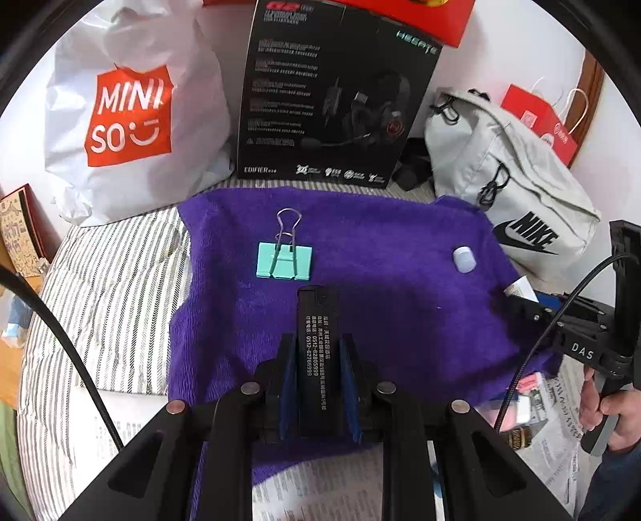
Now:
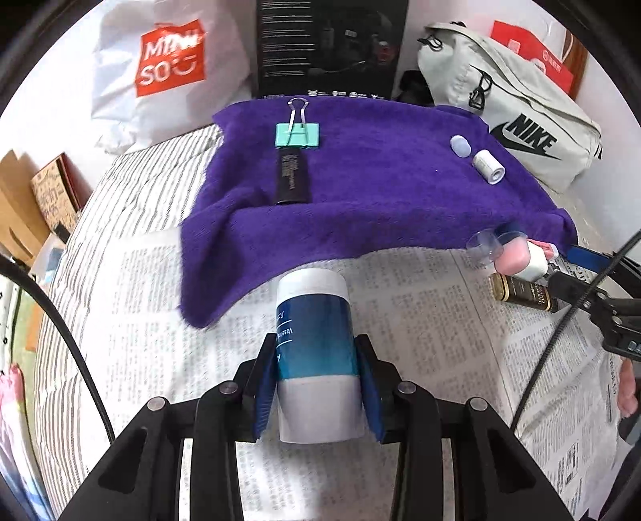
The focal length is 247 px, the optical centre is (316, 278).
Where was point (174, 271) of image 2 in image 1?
hidden
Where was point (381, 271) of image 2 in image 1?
[374, 462]
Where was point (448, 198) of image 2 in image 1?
[448, 350]
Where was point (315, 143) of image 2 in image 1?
[305, 275]
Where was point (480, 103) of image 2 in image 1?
[490, 199]
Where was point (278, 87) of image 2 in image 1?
[262, 158]
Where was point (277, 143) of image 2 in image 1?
[259, 272]
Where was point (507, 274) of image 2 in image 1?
hidden
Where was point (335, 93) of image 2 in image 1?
[328, 171]
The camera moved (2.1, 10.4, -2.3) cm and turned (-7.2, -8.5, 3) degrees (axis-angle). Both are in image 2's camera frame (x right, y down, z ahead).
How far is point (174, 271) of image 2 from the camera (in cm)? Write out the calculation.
Same point in image 1: hidden, so can't triangulate
Depth ≈ 14.5 cm
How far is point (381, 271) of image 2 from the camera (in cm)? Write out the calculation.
Same point in image 1: (374, 462)
Lens distortion: too large to triangulate
Depth ≈ 15.3 cm
